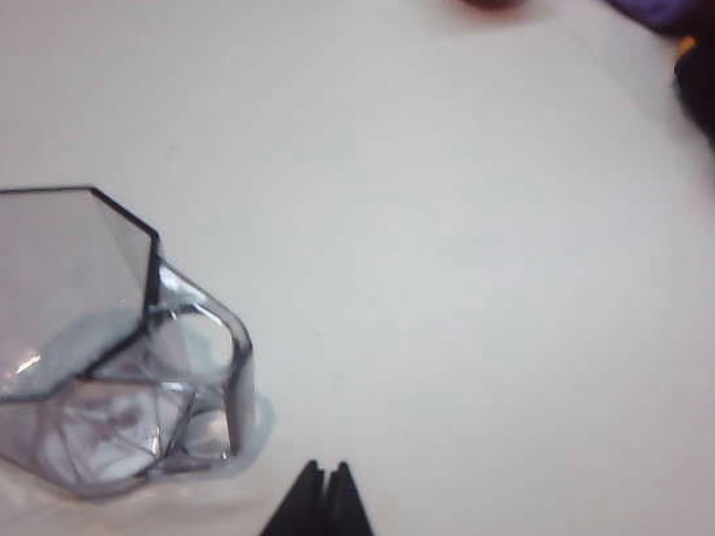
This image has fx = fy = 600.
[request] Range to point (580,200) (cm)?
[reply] I'd say 35.2 centimetres.
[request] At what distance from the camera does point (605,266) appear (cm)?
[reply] Approximately 32.2 centimetres.
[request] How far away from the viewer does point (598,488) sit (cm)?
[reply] 24.9 centimetres.
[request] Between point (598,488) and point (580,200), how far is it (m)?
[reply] Straight line: 0.171 metres.
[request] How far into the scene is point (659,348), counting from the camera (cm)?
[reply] Somewhere near 29.2 centimetres.
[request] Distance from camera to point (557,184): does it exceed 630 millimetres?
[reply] nope
